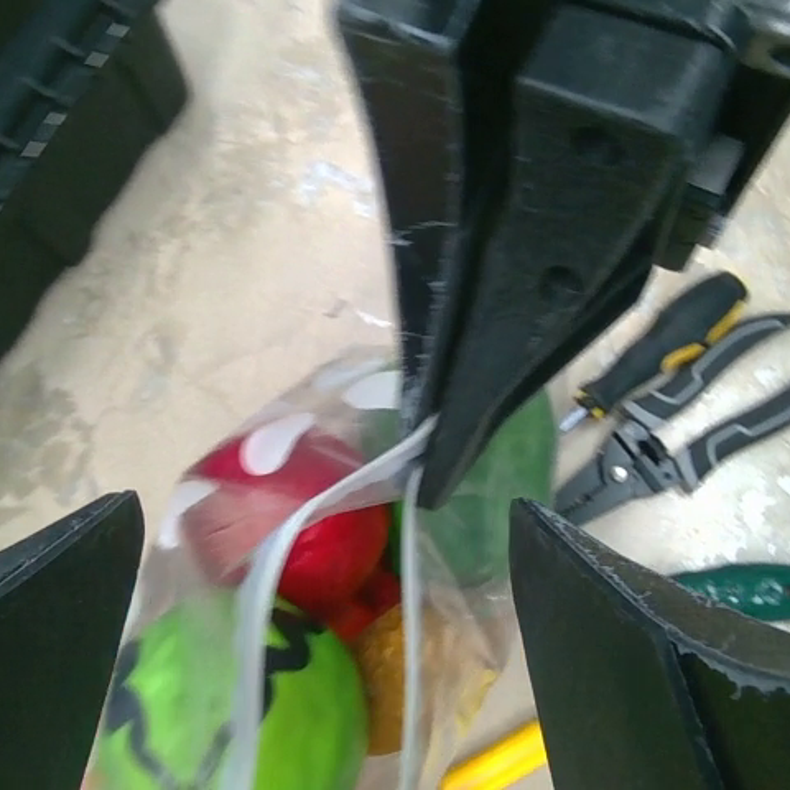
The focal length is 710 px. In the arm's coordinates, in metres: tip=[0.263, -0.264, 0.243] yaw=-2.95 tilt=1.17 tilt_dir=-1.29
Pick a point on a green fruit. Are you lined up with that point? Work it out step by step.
Green fruit: at (162, 741)
Spot straight below the gripper: (330, 521)
Error right in the picture ~ -0.051 m
Error up in the picture ~ -0.050 m
Picture right, in the arm's axes = (cos(yaw), sin(yaw)) = (cos(-2.95), sin(-2.95)) = (-0.982, -0.190)
Picture up, in the arm's axes = (-sin(yaw), cos(yaw)) = (0.190, -0.982)
Move = error right * picture right + error up * picture up = -0.051 * (-0.982, -0.190) + (-0.050) * (0.190, -0.982) = (0.041, 0.059) m
Goal = tip + move = (0.263, -0.264) + (0.041, 0.059) = (0.304, -0.205) m
Length of the move = sqrt(0.041**2 + 0.059**2) = 0.072 m
Lined up (within 0.02 m)? 0.072 >= 0.02, so no
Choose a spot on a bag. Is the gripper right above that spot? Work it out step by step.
Bag: at (306, 665)
Spot straight below the gripper: (330, 521)
Error right in the picture ~ -0.018 m
Error up in the picture ~ -0.032 m
Picture right, in the arm's axes = (cos(yaw), sin(yaw)) = (cos(-2.95), sin(-2.95)) = (-0.982, -0.190)
Picture up, in the arm's axes = (-sin(yaw), cos(yaw)) = (0.190, -0.982)
Move = error right * picture right + error up * picture up = -0.018 * (-0.982, -0.190) + (-0.032) * (0.190, -0.982) = (0.012, 0.035) m
Goal = tip + move = (0.263, -0.264) + (0.012, 0.035) = (0.275, -0.229) m
Length of the move = sqrt(0.012**2 + 0.035**2) = 0.037 m
Lined up (within 0.02 m)? 0.037 >= 0.02, so no
